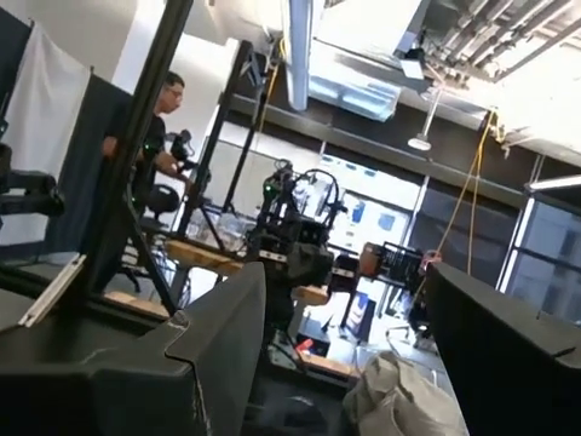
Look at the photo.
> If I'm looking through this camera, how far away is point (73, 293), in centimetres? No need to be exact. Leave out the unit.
76
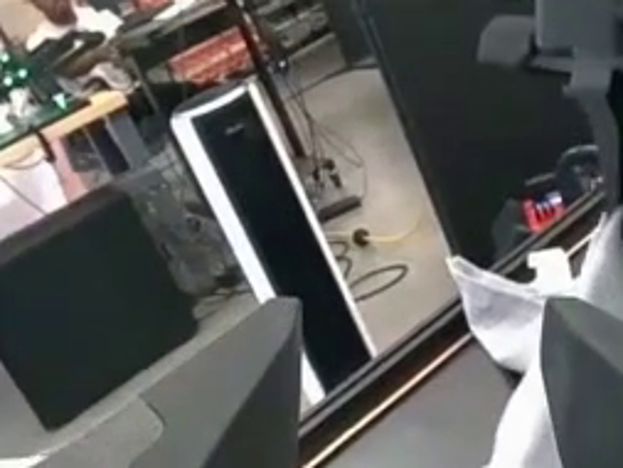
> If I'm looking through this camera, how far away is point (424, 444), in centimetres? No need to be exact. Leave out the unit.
48
